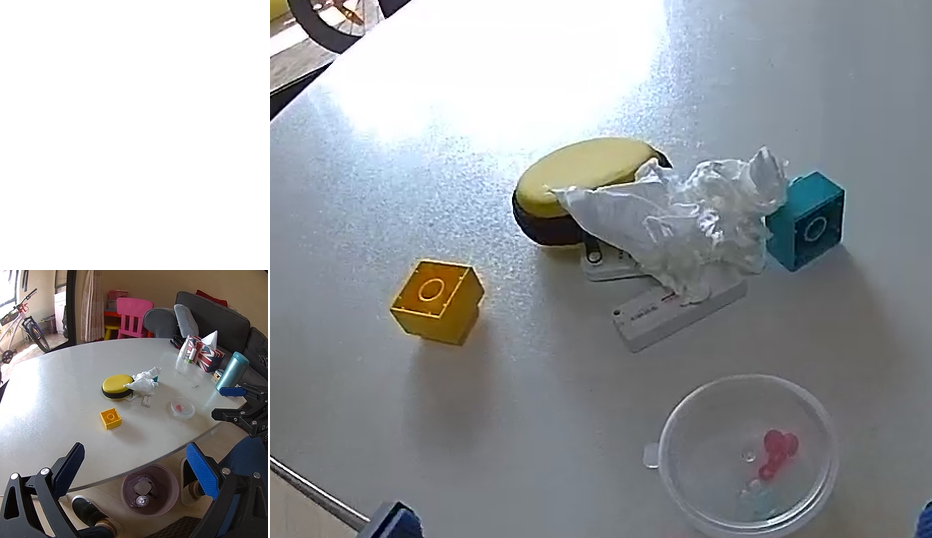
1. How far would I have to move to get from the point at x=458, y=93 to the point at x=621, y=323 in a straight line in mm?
About 279 mm.
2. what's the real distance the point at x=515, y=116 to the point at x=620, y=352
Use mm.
About 213 mm.
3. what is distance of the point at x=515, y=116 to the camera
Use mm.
About 412 mm.
